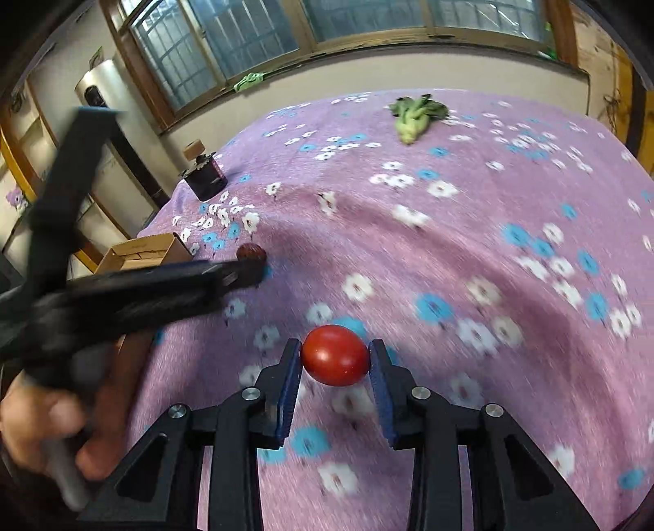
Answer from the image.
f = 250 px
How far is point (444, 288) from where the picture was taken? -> Point (444, 288) sits about 145 millimetres away.
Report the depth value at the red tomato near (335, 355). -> 105 millimetres.
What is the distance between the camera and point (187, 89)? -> Approximately 1261 millimetres.
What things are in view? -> A red tomato, a leafy green vegetable, a small dark jar, a small dark reddish-brown item, a cardboard box, a floral cloth, black gripper parts and a person's hand are in view.
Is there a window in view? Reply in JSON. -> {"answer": "yes"}
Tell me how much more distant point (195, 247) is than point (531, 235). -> Estimated 118 millimetres.
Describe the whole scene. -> A black gripper holds a round red tomato over a purple cloth with white and blue flowers. A leafy green vegetable, a small dark jar and a cardboard box sit farther back, with a hand and another black device at the left. Wood-framed windows run along the wall behind.
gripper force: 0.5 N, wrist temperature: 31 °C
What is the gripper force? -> The gripper force is 0.5 N.
